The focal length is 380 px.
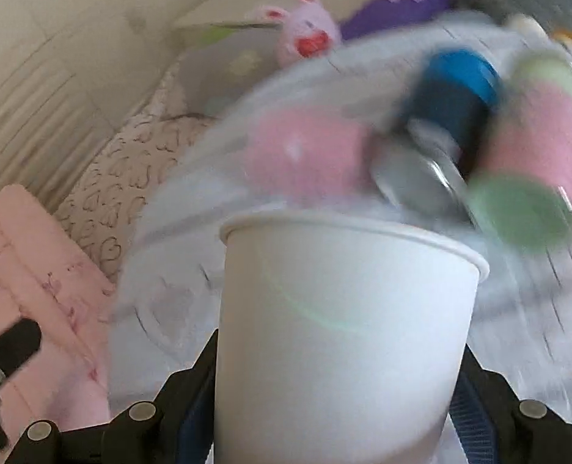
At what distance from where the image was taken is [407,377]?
0.07 metres

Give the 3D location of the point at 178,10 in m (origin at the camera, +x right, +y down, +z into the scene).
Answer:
(-0.592, -1.147, 1.670)

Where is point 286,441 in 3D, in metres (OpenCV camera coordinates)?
(-0.001, 0.045, 0.072)

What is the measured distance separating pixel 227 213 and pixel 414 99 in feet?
0.51

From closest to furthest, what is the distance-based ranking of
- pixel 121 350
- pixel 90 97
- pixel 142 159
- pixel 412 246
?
pixel 412 246, pixel 121 350, pixel 142 159, pixel 90 97

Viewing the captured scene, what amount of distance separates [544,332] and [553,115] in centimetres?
12.1

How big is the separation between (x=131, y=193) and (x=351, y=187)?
99.9cm

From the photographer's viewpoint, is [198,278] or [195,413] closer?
[195,413]

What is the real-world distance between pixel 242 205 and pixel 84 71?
1.66 m

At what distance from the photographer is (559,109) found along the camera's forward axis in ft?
0.54

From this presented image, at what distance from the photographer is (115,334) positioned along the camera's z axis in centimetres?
25.7

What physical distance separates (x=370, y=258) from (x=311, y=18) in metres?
0.58

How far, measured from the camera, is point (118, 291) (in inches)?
10.95

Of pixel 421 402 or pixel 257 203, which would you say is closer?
pixel 421 402

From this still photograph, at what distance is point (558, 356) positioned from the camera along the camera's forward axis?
0.496ft

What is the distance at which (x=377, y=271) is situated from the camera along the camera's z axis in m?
0.07

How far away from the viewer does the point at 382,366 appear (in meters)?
0.07

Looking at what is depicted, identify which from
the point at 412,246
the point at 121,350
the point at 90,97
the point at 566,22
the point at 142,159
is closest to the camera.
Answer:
the point at 412,246

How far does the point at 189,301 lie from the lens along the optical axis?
0.812ft

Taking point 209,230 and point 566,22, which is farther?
point 566,22

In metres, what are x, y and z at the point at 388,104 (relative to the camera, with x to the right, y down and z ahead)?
(0.082, -0.107, 0.292)

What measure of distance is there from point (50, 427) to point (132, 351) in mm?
185

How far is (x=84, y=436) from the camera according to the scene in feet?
0.23
